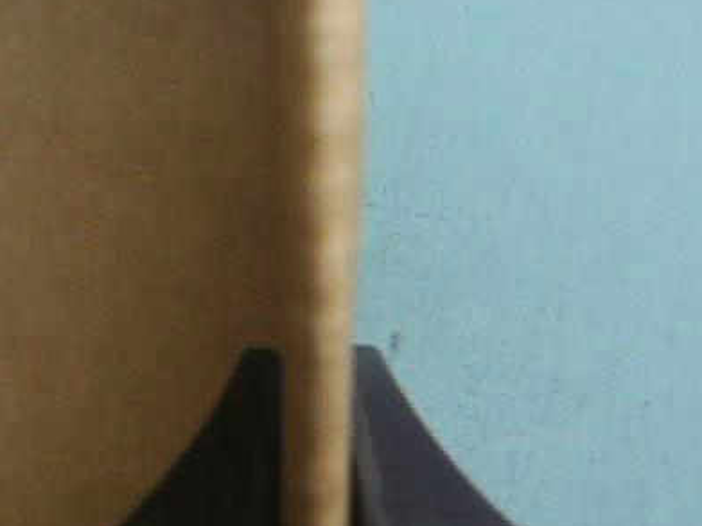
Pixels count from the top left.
depth of the point at (412,218) = 49.1 cm
depth difference (the point at (13,171) farther than the point at (280,419)) = 6.0 cm
the point at (514,431) camera depth = 46.3 cm
the point at (97,166)-the point at (485,60) closer to camera = the point at (97,166)
the point at (58,352) range from camera = 17.0 cm
